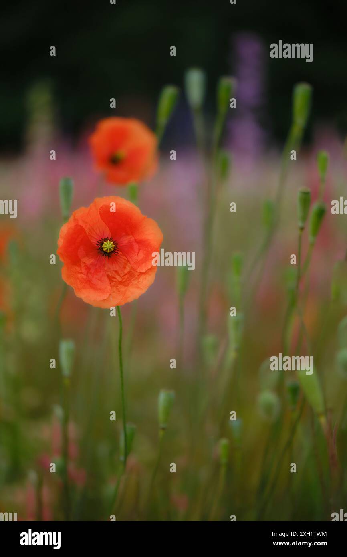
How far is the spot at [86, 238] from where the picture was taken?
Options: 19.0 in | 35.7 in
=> 19.0 in
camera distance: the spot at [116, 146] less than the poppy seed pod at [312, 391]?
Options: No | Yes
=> No
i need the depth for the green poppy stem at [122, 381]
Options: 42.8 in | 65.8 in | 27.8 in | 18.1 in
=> 18.1 in
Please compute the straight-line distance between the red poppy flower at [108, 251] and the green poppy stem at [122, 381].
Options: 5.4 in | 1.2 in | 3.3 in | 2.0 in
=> 3.3 in
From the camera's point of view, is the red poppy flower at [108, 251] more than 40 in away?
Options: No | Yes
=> No
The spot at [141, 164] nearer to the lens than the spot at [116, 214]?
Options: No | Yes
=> No
